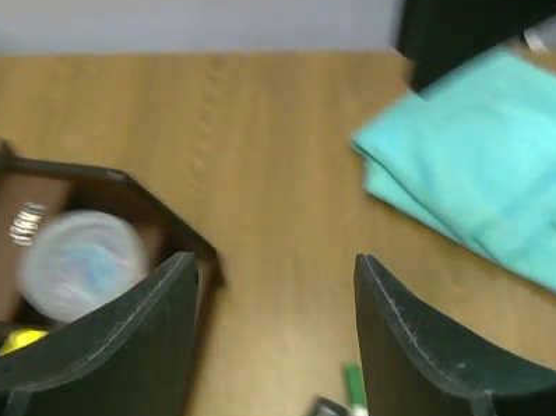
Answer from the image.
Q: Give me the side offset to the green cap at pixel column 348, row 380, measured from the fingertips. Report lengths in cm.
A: Right 4.1 cm.
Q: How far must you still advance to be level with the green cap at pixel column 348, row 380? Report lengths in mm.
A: 63 mm.
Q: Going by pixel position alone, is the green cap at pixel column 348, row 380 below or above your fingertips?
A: Below.
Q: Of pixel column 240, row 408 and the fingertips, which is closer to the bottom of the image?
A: Pixel column 240, row 408.
